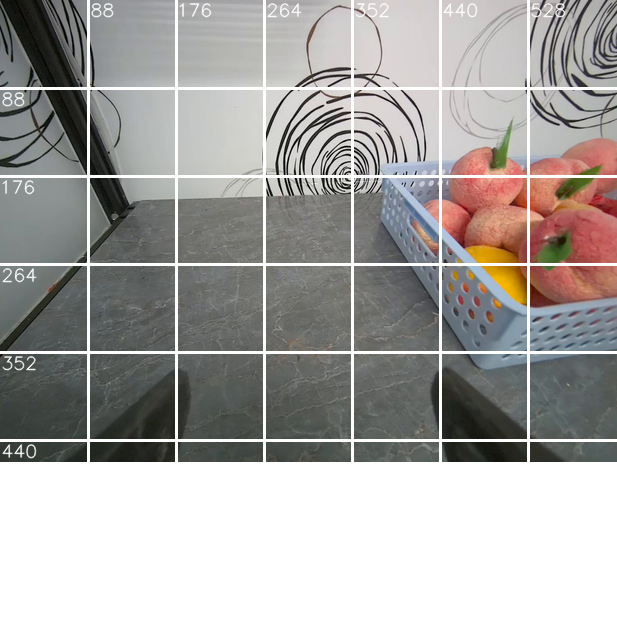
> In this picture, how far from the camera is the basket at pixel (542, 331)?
19.4 cm.
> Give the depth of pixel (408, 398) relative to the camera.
20.5 cm.
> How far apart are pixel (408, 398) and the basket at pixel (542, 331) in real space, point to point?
11.2 cm.
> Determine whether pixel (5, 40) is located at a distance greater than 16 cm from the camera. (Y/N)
Y.
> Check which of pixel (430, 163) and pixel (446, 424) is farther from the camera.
Pixel (430, 163).
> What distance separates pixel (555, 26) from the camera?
42.3 cm.
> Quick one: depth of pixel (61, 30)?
37.4 cm.
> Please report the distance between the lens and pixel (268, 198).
46.8 cm.
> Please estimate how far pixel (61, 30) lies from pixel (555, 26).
75.9 cm.
